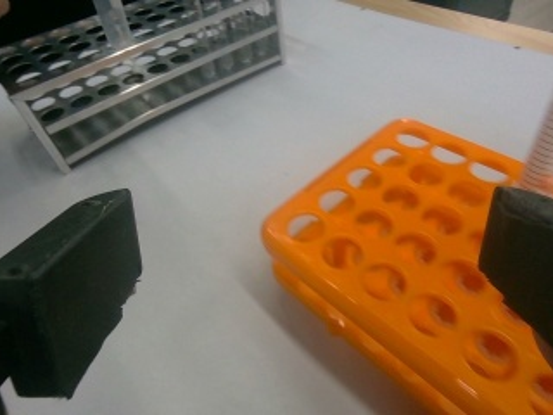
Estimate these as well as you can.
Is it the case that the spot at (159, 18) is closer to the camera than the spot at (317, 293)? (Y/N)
N
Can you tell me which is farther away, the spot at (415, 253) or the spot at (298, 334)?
the spot at (298, 334)
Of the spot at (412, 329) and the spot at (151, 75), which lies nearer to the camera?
the spot at (412, 329)
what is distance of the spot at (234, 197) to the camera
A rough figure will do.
270 millimetres
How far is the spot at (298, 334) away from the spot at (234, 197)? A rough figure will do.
113 millimetres
